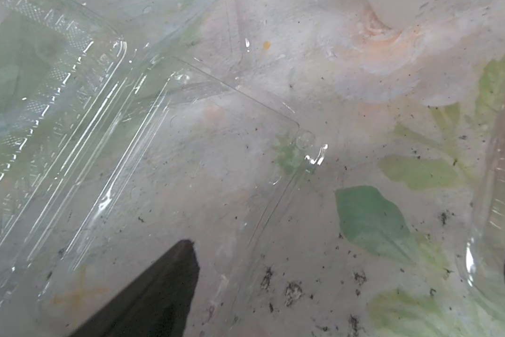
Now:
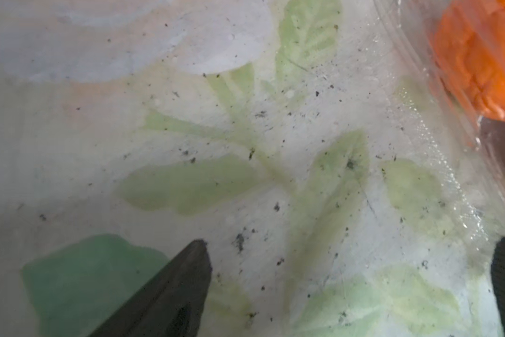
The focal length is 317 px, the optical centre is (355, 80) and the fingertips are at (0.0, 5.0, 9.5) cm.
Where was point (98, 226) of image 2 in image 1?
[368, 181]
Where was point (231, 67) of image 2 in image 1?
[445, 103]
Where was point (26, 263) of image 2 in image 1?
[337, 188]
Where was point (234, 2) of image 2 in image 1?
[450, 63]
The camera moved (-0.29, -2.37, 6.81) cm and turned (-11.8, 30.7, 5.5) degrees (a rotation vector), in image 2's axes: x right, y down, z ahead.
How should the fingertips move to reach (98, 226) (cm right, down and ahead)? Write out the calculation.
In image 1: (368, 181)
Lens distortion: small
Corrected for the turn = (368, 181) rotated by (11.8, -30.7, -5.5) degrees = (195, 126)
Disparity in y = 126 - 226 = -100 px
Pixels from centre = 126 - 80 = 46 px
Depth = (focal length * move down - pixels from centre * move ahead) / disparity = (317 * (-2.37) - 46 * 6.81) / (-100) = (-751.29 - 313.26) / (-100) = -1064.55 / (-100) = 10.6 cm
Right of the camera: about -8.6 cm
Down from the camera: about 4.6 cm
Offset = (right, down, depth) - fingertips = (-8.6, 4.6, 10.6) - (0.0, 5.0, 9.5) = (-8.6, -0.4, 1.1) cm
If I closed now, would that point be between the fingertips? no
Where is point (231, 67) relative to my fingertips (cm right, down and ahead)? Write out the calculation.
In image 1: (445, 103)
Lens distortion: small
Corrected for the turn = (445, 103) rotated by (11.8, -30.7, -5.5) degrees = (269, 36)
Disparity in x = 269 - 231 = 38 px
Pixels from centre = 269 - 355 = -86 px
Depth = (focal length * move right - pixels from centre * move ahead) / disparity = (317 * (-0.29) - (-86) * 6.81) / 38 = (-91.93 - (-585.66)) / 38 = 493.73 / 38 = 13.0 cm
Right of the camera = (x - centre x) * depth / focal length = (231 - 355) * 13.0 / 317 = -5.1 cm
Down from the camera = (y - centre y) * depth / focal length = (67 - 80) * 13.0 / 317 = -0.5 cm
Offset = (right, down, depth) - fingertips = (-5.1, -0.5, 13.0) - (0.0, 5.0, 9.5) = (-5.1, -5.5, 3.5) cm
If I closed now, would that point be between the fingertips? no
